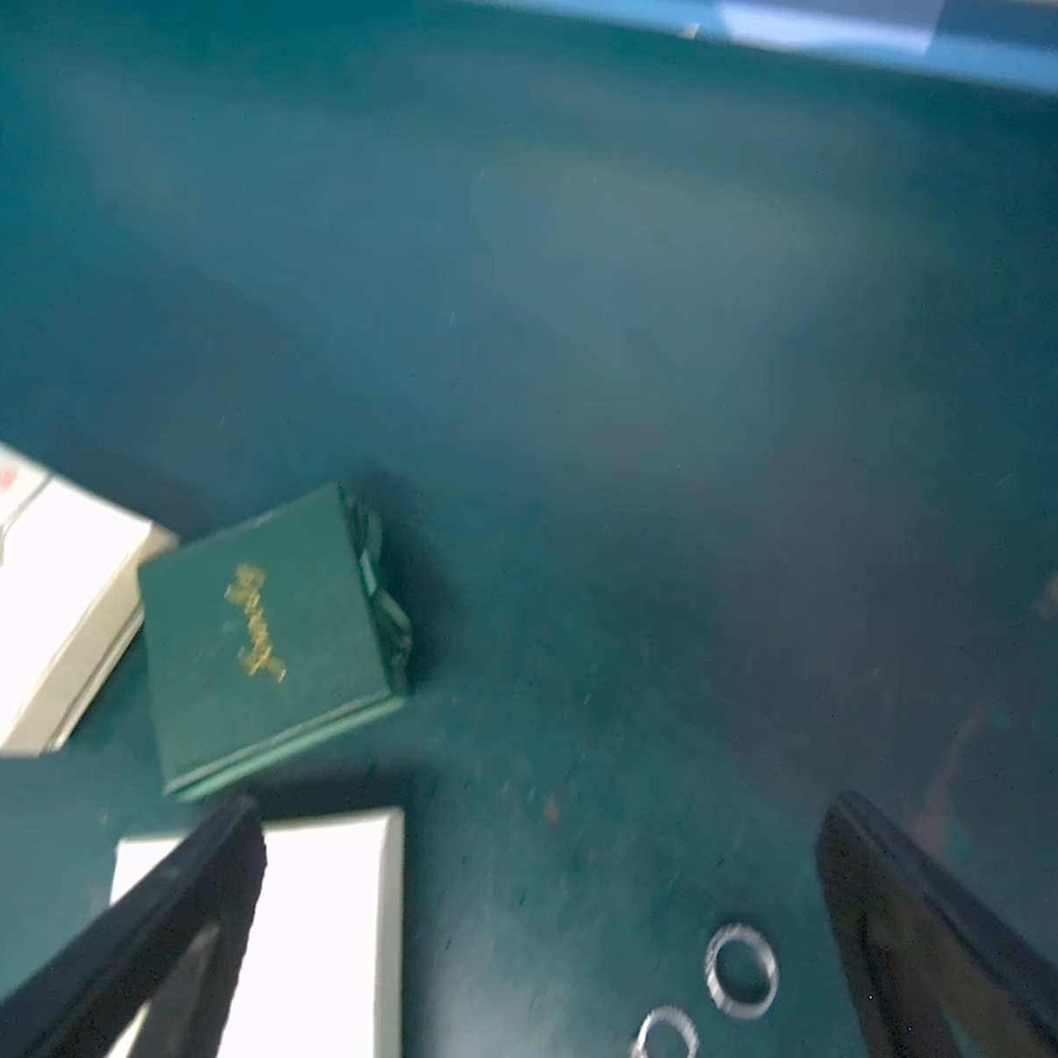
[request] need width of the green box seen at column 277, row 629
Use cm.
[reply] 9.1 centimeters
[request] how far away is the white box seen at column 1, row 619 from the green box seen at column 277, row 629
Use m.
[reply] 0.111 meters
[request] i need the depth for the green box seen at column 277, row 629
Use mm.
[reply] 226 millimeters
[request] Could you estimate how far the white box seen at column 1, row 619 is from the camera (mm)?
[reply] 232 millimeters
